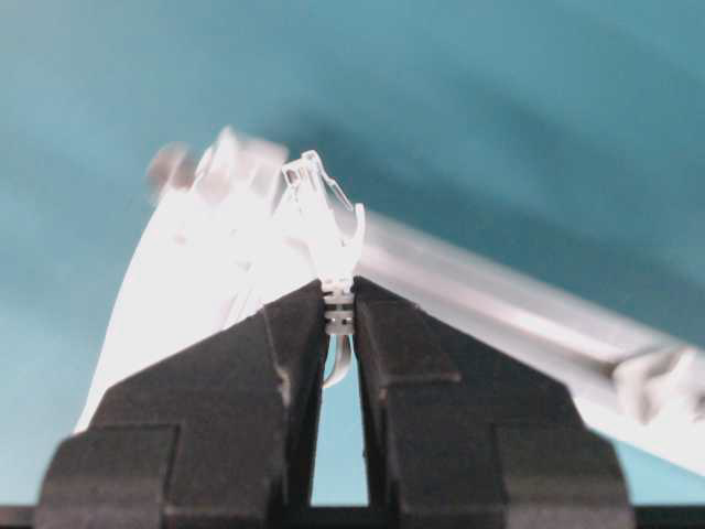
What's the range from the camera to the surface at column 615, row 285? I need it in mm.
236 mm
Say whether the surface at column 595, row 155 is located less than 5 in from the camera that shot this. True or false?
False
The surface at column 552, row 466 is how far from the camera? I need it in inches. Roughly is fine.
3 in
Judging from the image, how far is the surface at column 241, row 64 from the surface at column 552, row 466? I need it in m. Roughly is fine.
0.21 m
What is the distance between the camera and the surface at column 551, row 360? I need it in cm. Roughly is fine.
21 cm
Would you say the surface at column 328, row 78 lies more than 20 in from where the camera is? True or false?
False
